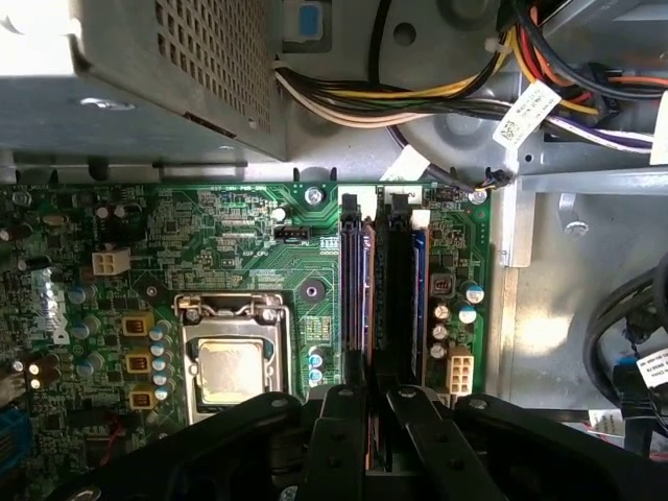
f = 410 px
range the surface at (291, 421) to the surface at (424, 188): 116 mm
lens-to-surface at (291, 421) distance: 108 mm
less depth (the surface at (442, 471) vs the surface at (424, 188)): the surface at (442, 471)
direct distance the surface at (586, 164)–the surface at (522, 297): 69 mm
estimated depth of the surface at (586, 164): 183 mm
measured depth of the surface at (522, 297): 206 mm
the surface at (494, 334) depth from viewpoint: 205 mm
